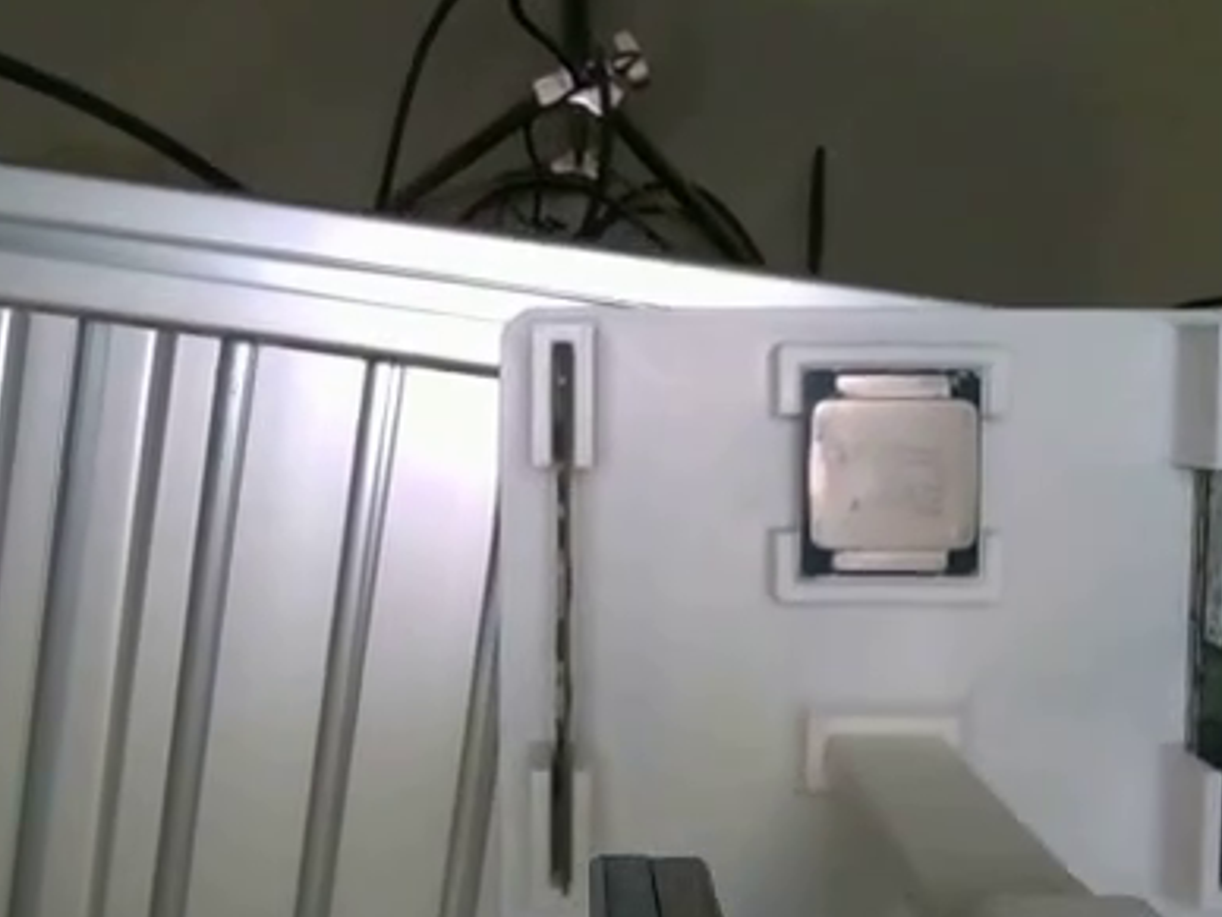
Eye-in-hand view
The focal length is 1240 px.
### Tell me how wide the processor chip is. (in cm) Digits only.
4.2

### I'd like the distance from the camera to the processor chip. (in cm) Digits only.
30.8

